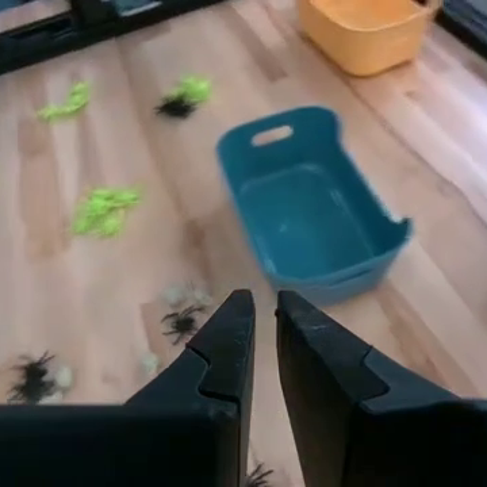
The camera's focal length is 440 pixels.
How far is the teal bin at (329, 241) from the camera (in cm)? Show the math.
Real size ≈ 10.1 cm
Edges: (247, 238), (362, 177)
Apparent size = √((362 - 247)² + (238 - 177)²) = 130 px
Distance = focal length · real size / apparent size = 440 · 10.1 / 130 = 34.2 cm
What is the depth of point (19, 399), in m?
0.308
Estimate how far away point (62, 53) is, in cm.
57.6
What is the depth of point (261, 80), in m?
0.483
